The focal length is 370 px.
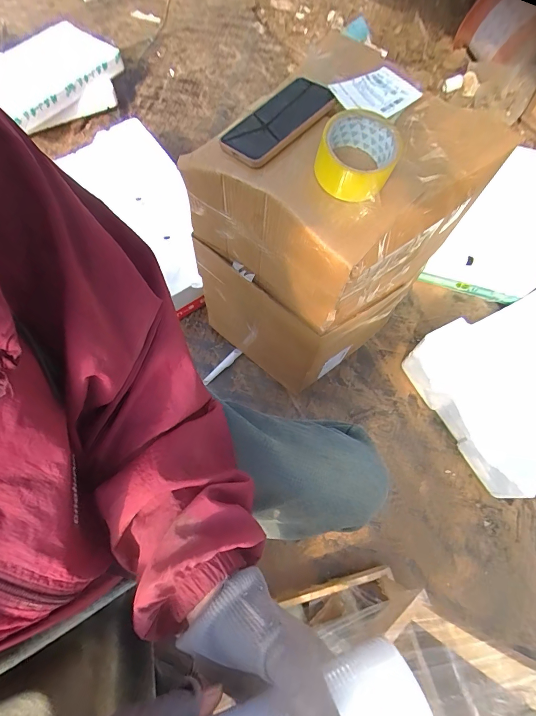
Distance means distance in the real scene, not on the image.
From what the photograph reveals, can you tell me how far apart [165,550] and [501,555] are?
87.5cm

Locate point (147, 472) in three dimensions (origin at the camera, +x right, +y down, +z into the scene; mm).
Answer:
(-91, 86, 270)

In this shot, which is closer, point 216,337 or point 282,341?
point 282,341

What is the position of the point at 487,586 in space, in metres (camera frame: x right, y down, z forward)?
(0.469, 0.492, 0.788)

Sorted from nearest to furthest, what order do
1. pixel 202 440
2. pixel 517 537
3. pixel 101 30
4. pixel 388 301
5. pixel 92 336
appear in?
pixel 92 336 → pixel 202 440 → pixel 388 301 → pixel 517 537 → pixel 101 30

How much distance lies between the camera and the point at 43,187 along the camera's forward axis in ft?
0.60

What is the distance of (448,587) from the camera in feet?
2.56

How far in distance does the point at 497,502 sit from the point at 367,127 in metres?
0.83

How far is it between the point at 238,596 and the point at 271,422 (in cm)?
20.5

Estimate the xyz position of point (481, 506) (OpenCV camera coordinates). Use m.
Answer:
(0.491, 0.344, 0.856)

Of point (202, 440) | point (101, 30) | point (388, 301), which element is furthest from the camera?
point (101, 30)

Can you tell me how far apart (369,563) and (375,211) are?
713 mm

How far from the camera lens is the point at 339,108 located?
0.52 meters

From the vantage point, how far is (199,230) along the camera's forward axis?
63.1 cm

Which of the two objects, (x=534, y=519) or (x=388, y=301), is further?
(x=534, y=519)

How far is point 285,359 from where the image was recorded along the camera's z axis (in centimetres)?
78.5

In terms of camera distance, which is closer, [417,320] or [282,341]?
[282,341]

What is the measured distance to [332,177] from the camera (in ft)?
1.49

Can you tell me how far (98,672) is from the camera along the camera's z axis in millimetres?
371

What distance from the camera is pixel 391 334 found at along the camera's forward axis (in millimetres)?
1023

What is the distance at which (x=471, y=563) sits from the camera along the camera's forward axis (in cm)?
80.4

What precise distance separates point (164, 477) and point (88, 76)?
4.909ft

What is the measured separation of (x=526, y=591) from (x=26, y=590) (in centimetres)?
98.7
